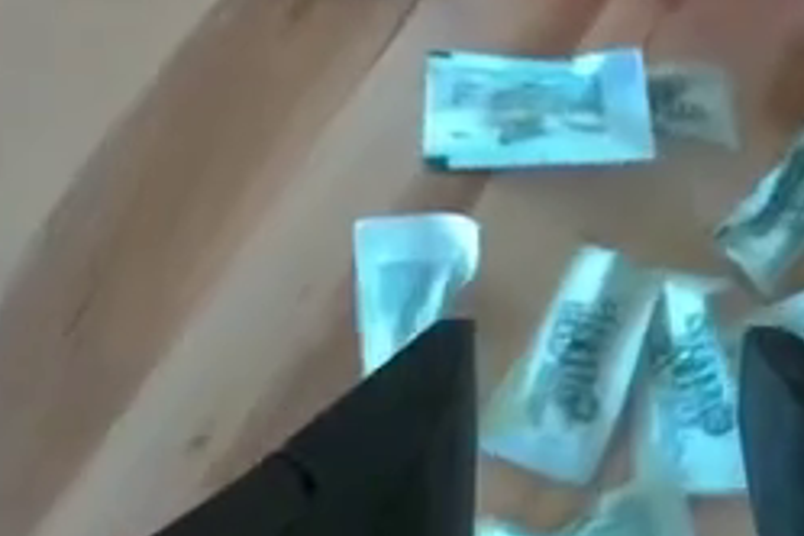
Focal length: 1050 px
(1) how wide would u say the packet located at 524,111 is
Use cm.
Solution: 3.0 cm.
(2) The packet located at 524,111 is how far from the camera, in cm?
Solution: 28.7 cm.
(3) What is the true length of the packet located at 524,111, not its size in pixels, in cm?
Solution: 6.1 cm.
